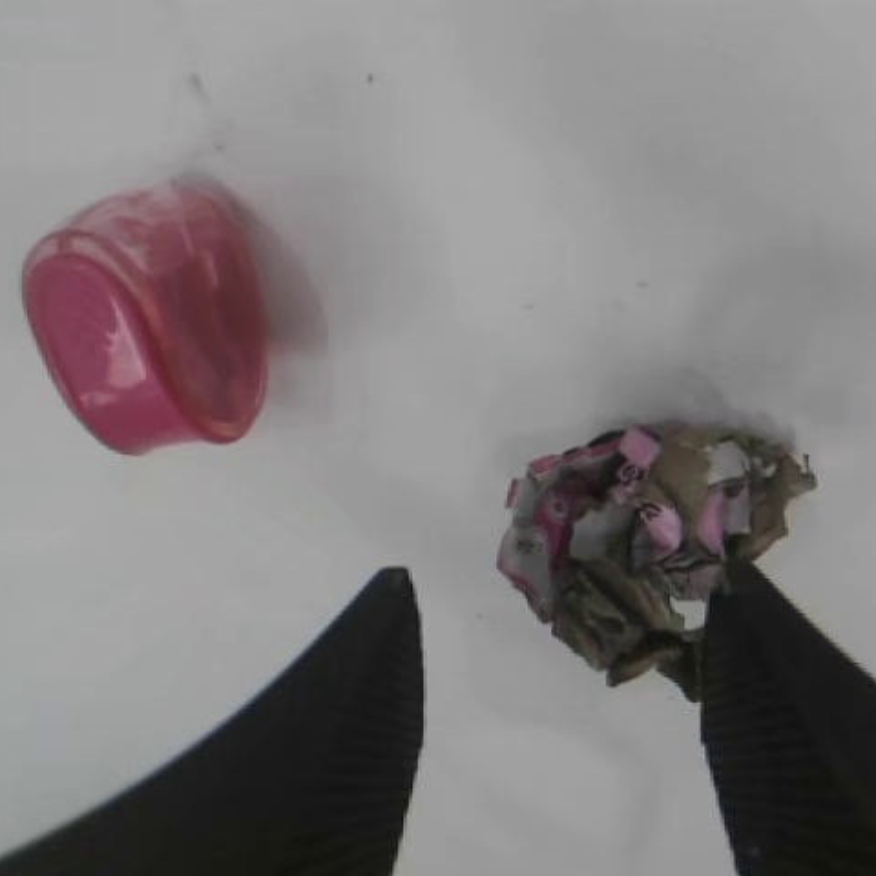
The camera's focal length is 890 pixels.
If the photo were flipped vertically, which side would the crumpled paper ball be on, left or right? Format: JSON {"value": "right"}
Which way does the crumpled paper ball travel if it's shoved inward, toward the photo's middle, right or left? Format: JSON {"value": "left"}
